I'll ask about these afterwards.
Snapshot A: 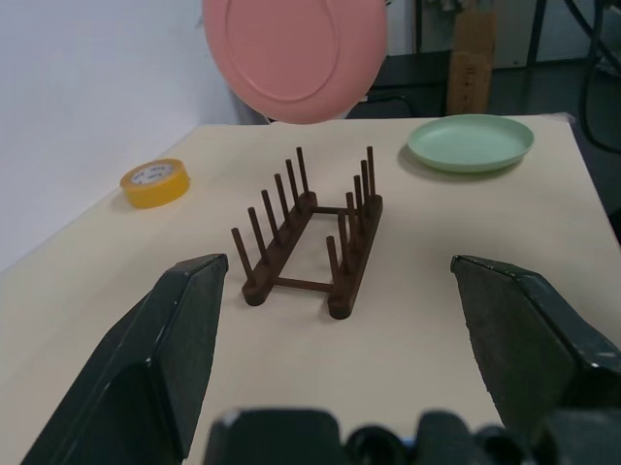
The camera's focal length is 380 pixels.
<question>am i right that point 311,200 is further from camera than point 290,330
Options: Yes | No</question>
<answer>Yes</answer>
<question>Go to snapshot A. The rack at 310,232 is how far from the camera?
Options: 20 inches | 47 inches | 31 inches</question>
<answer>20 inches</answer>
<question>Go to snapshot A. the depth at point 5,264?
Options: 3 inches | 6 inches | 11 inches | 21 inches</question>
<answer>21 inches</answer>
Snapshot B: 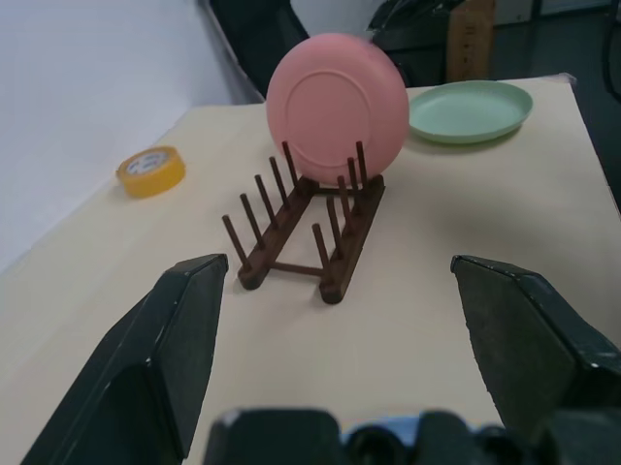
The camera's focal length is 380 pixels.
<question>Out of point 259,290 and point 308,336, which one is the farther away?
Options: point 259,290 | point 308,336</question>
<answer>point 259,290</answer>
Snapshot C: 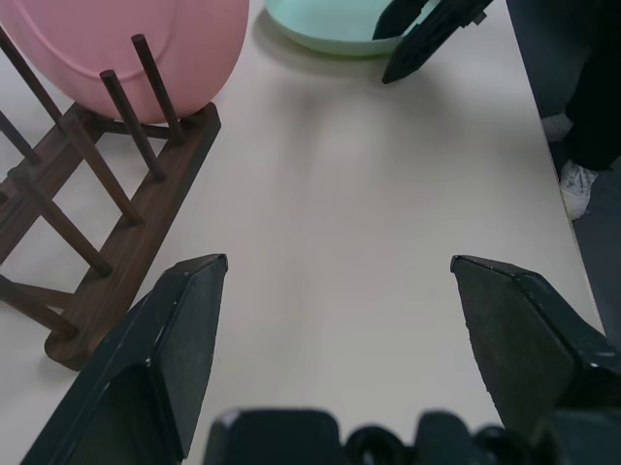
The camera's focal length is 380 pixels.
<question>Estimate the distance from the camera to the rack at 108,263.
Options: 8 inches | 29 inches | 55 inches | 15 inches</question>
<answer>8 inches</answer>
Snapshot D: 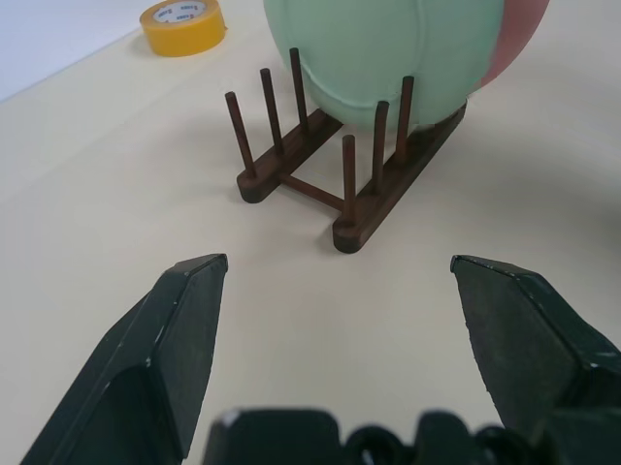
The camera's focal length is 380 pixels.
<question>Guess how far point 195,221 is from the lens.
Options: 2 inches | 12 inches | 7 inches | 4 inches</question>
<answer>12 inches</answer>
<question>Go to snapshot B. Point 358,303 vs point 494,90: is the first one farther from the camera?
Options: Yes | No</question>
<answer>No</answer>
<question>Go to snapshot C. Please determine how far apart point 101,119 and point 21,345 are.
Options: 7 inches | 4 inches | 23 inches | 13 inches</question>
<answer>7 inches</answer>
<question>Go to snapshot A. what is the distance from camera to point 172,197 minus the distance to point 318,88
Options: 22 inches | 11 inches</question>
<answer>11 inches</answer>
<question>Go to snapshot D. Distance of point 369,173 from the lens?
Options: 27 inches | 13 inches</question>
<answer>13 inches</answer>
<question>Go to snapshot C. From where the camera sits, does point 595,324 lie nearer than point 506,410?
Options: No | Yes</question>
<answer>No</answer>
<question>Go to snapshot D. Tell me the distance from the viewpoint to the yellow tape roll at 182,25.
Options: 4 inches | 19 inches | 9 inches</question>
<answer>19 inches</answer>
